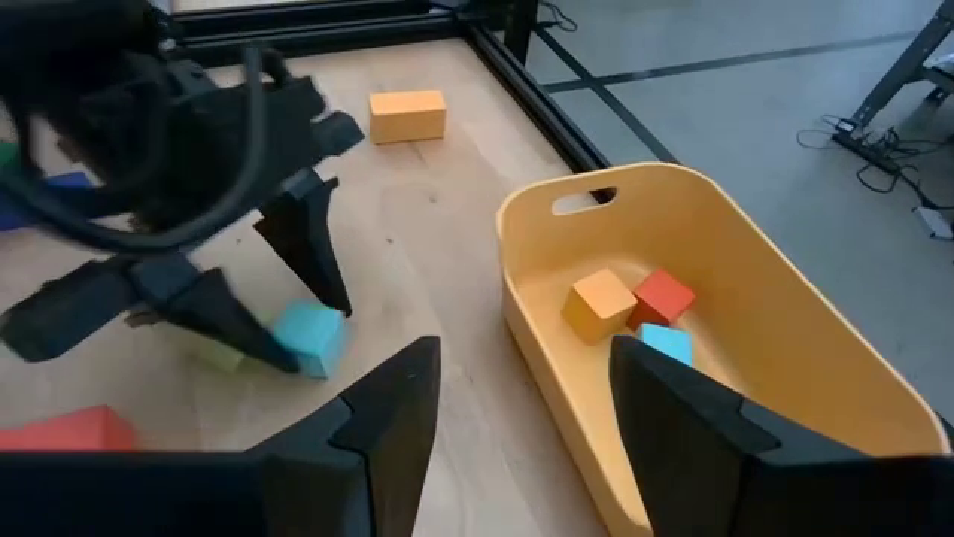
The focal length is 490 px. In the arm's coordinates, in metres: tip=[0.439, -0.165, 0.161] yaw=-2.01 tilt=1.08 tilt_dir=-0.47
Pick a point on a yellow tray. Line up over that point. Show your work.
Yellow tray: at (775, 284)
Going straight down, the gripper lands at: (480, 536)
Offset right in the picture ≈ 0.157 m
Offset up in the picture ≈ 0.109 m
Picture right, in the arm's axes = (cos(yaw), sin(yaw)) = (cos(-2.01), sin(-2.01)) = (-0.425, -0.905)
Picture up, in the arm's axes = (-sin(yaw), cos(yaw)) = (0.905, -0.425)
Move = offset right * picture right + offset up * picture up = 0.157 * (-0.425, -0.905) + 0.109 * (0.905, -0.425) = (0.032, -0.188) m
New position = tip + move = (0.439, -0.165) + (0.032, -0.188) = (0.471, -0.353) m
Length of the move = sqrt(0.032^2 + (-0.188)^2) = 0.191 m
Lined up already (within 0.02 m)? 0.191 >= 0.02, so no
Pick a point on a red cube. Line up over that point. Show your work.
Red cube: at (662, 296)
Going straight down, the gripper lands at: (480, 536)
Offset right in the picture ≈ 0.109 m
Offset up in the picture ≈ 0.125 m
Picture right, in the arm's axes = (cos(yaw), sin(yaw)) = (cos(-2.01), sin(-2.01)) = (-0.425, -0.905)
Picture up, in the arm's axes = (-sin(yaw), cos(yaw)) = (0.905, -0.425)
Move = offset right * picture right + offset up * picture up = 0.109 * (-0.425, -0.905) + 0.125 * (0.905, -0.425) = (0.067, -0.152) m
New position = tip + move = (0.439, -0.165) + (0.067, -0.152) = (0.506, -0.317) m
Length of the move = sqrt(0.067^2 + (-0.152)^2) = 0.166 m
Lined up already (within 0.02 m)? 0.166 >= 0.02, so no
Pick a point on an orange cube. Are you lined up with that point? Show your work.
Orange cube: at (599, 300)
Going straight down, the gripper lands at: (480, 536)
Offset right in the picture ≈ 0.069 m
Offset up in the picture ≈ 0.119 m
Picture right, in the arm's axes = (cos(yaw), sin(yaw)) = (cos(-2.01), sin(-2.01)) = (-0.425, -0.905)
Picture up, in the arm's axes = (-sin(yaw), cos(yaw)) = (0.905, -0.425)
Move = offset right * picture right + offset up * picture up = 0.069 * (-0.425, -0.905) + 0.119 * (0.905, -0.425) = (0.078, -0.113) m
New position = tip + move = (0.439, -0.165) + (0.078, -0.113) = (0.517, -0.278) m
Length of the move = sqrt(0.078^2 + (-0.113)^2) = 0.137 m
Lined up (within 0.02 m)? 0.137 >= 0.02, so no
